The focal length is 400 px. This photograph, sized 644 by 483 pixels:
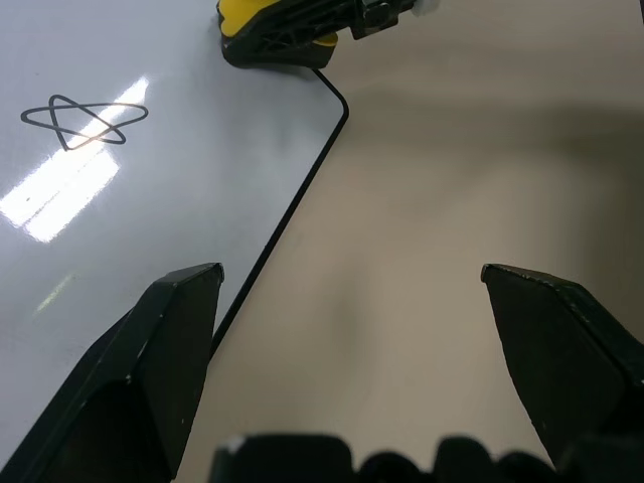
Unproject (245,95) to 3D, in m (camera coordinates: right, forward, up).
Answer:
(-0.044, 0.224, 0.084)

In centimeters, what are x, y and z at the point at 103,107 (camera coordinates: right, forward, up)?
(-9.6, 17.2, 6.0)

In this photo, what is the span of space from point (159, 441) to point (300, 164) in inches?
7.95

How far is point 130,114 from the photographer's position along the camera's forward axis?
17.9cm

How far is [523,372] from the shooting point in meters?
0.083

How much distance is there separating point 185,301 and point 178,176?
12.6 centimetres

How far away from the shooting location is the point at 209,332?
0.308 feet

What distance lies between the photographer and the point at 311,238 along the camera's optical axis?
0.231 m

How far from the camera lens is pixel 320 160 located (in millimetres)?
262

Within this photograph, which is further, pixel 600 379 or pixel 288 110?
pixel 288 110

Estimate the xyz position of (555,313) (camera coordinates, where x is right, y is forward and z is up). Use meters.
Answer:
(0.043, 0.073, -0.013)

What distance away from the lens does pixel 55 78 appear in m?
0.162

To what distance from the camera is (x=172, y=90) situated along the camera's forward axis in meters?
0.195

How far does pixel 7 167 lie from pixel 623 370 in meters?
0.188

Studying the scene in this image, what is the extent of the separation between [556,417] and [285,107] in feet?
0.719

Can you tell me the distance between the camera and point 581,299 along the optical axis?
71mm

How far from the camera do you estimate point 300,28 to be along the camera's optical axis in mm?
201

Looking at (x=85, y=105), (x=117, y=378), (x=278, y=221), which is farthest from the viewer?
(x=278, y=221)

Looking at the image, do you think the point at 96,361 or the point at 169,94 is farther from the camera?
the point at 169,94

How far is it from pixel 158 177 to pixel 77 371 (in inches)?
5.33

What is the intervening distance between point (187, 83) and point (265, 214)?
0.078 m

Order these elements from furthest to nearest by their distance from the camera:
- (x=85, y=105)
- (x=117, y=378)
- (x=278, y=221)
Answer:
(x=278, y=221) → (x=85, y=105) → (x=117, y=378)

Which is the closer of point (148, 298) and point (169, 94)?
point (148, 298)
